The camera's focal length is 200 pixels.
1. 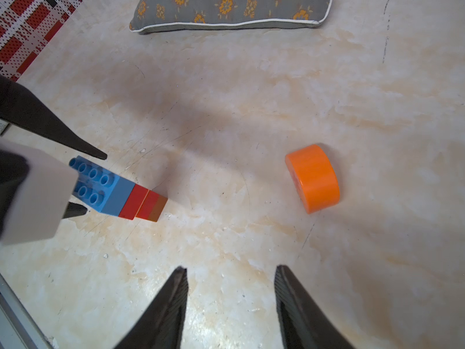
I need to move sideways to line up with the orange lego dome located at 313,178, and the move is 8 cm right.
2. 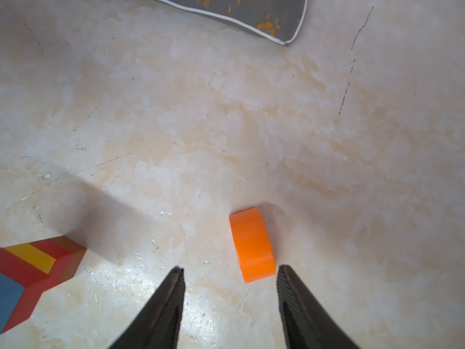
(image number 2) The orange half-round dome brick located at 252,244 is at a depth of 18 cm.
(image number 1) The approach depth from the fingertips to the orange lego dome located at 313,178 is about 10 cm.
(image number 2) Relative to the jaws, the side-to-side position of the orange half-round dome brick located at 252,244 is 2 cm right.
